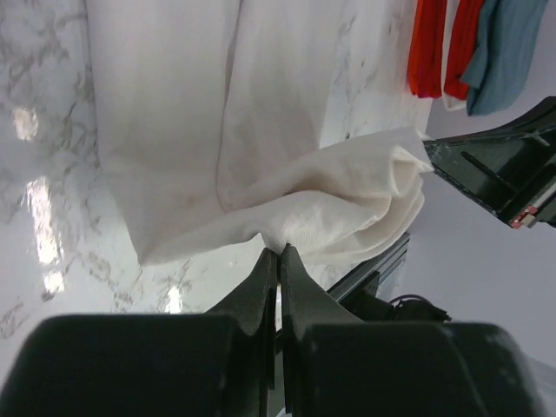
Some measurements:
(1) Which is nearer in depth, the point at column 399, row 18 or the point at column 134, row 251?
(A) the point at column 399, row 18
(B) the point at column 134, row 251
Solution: B
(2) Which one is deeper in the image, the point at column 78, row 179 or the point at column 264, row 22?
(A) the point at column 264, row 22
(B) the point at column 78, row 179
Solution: A
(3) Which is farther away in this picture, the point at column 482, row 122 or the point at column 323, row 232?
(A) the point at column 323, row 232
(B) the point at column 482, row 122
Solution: B
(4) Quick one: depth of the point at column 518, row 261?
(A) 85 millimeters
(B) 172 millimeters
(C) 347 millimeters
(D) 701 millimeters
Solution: D
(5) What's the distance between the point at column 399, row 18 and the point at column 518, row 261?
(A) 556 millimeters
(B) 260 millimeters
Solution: A
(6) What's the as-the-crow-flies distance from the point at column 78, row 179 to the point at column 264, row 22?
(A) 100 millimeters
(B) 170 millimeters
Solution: B
